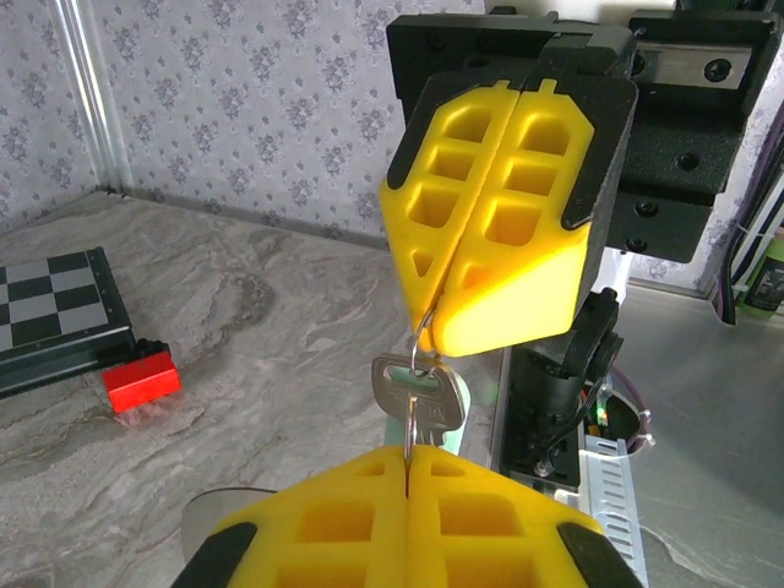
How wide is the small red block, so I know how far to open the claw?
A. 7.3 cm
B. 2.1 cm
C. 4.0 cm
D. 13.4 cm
C. 4.0 cm

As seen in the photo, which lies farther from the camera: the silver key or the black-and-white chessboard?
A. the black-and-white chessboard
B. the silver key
A. the black-and-white chessboard

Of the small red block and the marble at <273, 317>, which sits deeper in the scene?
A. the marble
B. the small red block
A. the marble

